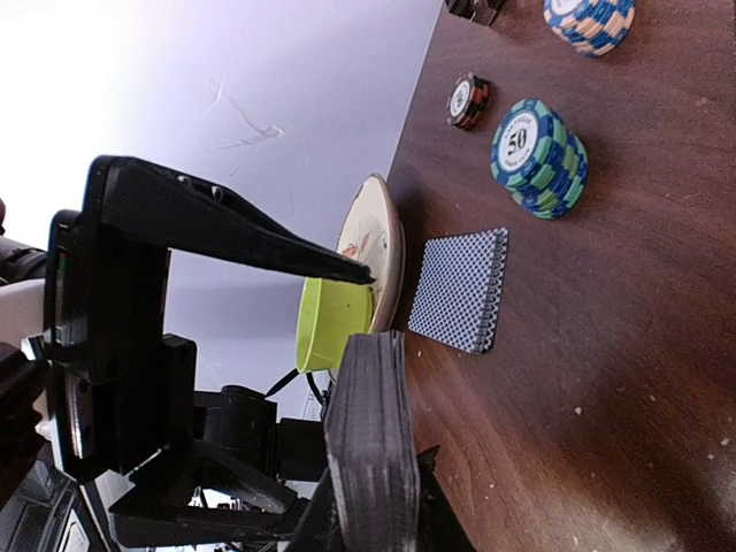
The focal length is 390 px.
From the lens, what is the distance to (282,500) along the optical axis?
129mm

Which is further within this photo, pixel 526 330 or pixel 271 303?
pixel 271 303

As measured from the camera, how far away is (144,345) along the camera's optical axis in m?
0.131

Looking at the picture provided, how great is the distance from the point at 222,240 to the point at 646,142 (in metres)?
0.142

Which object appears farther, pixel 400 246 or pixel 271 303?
pixel 271 303

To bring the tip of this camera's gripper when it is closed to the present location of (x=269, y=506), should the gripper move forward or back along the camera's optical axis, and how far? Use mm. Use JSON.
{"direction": "forward", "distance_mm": 37}

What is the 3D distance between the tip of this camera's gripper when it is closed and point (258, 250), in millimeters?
70

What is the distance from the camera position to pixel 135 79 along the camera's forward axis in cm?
36.3

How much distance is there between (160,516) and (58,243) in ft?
0.321

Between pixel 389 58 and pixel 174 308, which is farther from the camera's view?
pixel 174 308

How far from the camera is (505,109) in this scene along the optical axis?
20.6cm

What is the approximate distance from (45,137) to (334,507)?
55.6 cm

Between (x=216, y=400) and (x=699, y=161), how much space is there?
0.356 metres

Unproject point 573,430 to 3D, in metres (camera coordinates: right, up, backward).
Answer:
(0.072, -0.057, -0.121)

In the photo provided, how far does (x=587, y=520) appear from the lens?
101 mm

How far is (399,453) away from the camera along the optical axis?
62mm

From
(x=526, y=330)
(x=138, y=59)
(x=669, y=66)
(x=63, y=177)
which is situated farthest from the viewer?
(x=63, y=177)

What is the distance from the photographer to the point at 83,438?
0.106 meters

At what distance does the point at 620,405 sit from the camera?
4.10 inches

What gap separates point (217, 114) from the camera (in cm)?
40.6

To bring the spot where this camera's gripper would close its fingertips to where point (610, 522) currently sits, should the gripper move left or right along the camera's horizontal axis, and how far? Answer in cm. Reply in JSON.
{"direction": "right", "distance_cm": 7.4}

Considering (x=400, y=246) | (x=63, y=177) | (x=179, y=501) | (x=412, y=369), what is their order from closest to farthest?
(x=179, y=501), (x=412, y=369), (x=400, y=246), (x=63, y=177)

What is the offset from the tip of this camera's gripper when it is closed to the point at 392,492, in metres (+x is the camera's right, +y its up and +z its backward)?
(0.002, 0.017, 0.032)

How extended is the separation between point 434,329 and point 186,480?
160 mm

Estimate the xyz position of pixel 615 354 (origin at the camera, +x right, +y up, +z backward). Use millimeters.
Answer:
(81, -27, -112)

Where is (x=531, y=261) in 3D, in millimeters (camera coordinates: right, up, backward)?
(71, 5, -166)

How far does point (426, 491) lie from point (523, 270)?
0.405 feet
